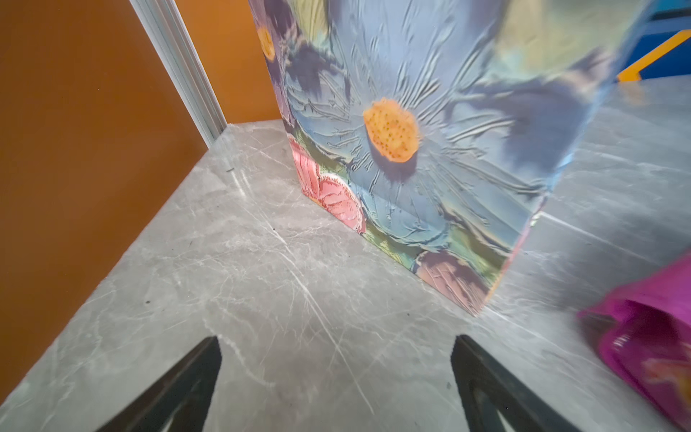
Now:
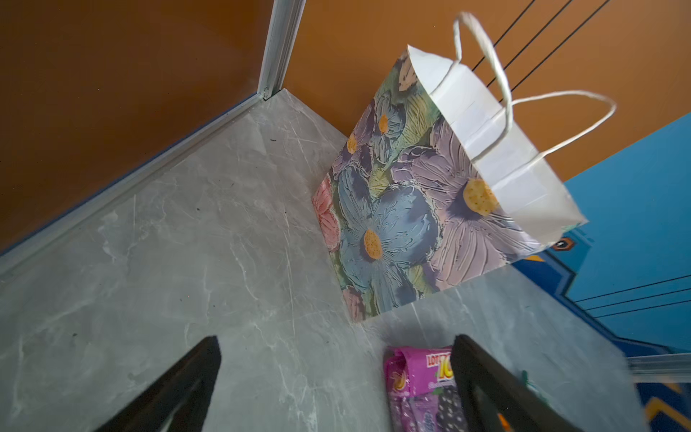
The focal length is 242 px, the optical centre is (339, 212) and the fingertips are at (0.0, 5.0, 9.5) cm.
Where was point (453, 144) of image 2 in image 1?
out of view
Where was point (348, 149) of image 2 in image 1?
[268, 56]
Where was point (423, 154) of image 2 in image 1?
out of view
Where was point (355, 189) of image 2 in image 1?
[305, 80]
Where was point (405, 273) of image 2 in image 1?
[488, 81]
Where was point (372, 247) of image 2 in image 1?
[393, 136]
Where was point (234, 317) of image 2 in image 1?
out of view
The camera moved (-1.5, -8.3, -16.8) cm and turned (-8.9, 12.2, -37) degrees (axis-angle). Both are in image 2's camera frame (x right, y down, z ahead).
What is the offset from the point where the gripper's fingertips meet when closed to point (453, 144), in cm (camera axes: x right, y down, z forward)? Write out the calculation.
Same point in image 1: out of view, so can't triangulate
Depth ≈ 19.6 cm
Right of the camera ≈ 9.3 cm
Down from the camera ≈ -5.1 cm
Offset = (right, down, depth) - fingertips = (9.3, -5.1, 19.6) - (0.0, 5.0, 9.5) = (9.3, -10.1, 10.1) cm
If I closed now, would that point be between the fingertips? no
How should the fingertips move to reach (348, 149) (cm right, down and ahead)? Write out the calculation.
Same point in image 1: (268, 56)
Lens distortion: small
Without the rotation = (268, 56) rotated by (8.9, -12.2, 37) degrees = (344, -42)
Shift in y = -42 - 149 = -191 px
Pixels from centre = -42 - 212 = -254 px
Depth = (focal length · move down - pixels from centre · move ahead) / shift = (242 · (-8.3) - (-254) · (-16.8)) / (-191) = (-2008.6 - 4267.2) / (-191) = -6275.8 / (-191) = 32.9 cm
Right of the camera ≈ 1.3 cm
Down from the camera ≈ -7.9 cm
Offset = (right, down, depth) - fingertips = (1.3, -7.9, 32.9) - (0.0, 5.0, 9.5) = (1.3, -12.9, 23.4) cm
If I closed now, would that point be between the fingertips? no
